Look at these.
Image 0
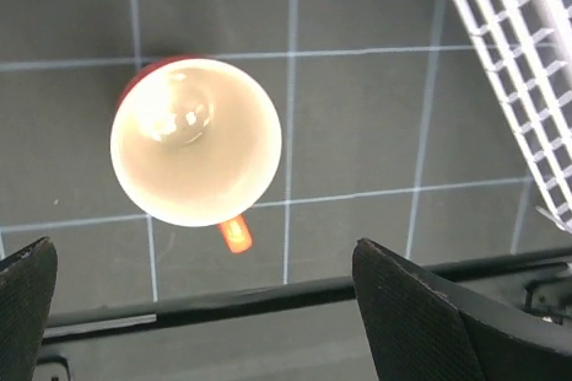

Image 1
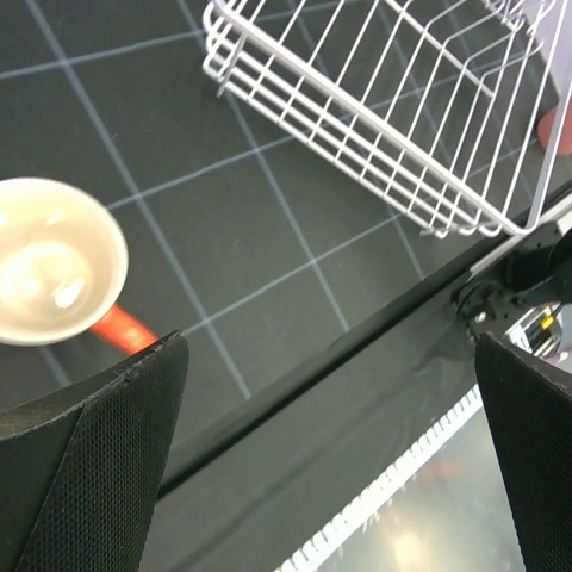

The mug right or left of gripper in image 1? left
